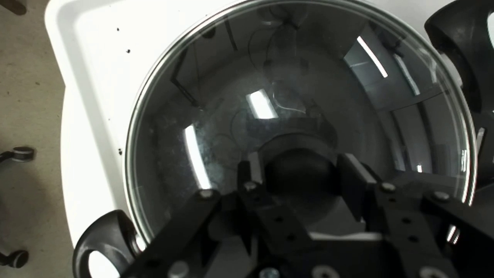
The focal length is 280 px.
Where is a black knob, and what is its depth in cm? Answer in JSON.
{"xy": [301, 173], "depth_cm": 15.9}
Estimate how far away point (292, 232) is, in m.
0.09
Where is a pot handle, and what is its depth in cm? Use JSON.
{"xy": [104, 233], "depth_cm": 22.9}
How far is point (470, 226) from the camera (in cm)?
10.1
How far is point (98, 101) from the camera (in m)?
0.32
